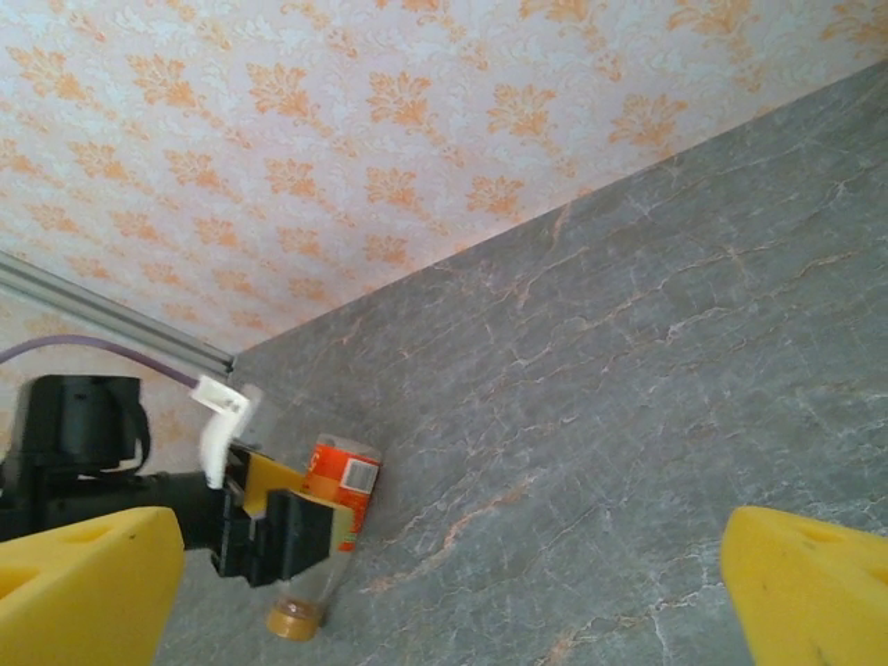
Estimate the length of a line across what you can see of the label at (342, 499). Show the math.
Actual size ≈ 5.6 cm
Opposite edges: (303, 487), (365, 507)
Size in pixels = √((365 - 303)² + (507 - 487)²) = 65 px
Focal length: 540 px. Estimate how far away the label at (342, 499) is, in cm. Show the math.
Depth = focal length · actual size / size in pixels = 540 · 5.6 / 65 = 46.5 cm
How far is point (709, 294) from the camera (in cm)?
35.0
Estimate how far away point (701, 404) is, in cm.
32.2
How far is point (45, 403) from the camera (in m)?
0.336
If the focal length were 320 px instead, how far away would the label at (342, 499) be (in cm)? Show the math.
Depth = focal length · actual size / size in pixels = 320 · 5.6 / 65 = 27.6 cm
